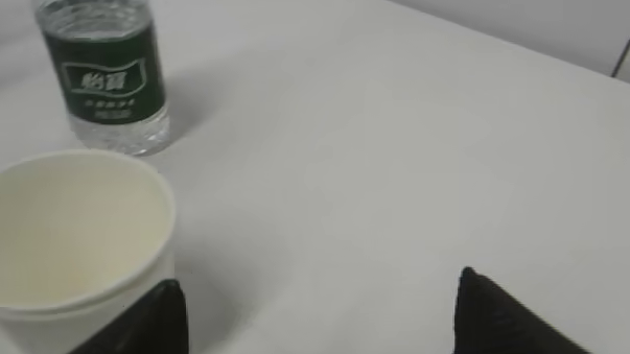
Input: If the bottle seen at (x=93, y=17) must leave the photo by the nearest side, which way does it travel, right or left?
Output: Left
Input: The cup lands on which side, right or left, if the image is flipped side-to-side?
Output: Right
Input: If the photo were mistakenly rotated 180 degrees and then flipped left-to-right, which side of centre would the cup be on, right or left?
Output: Left
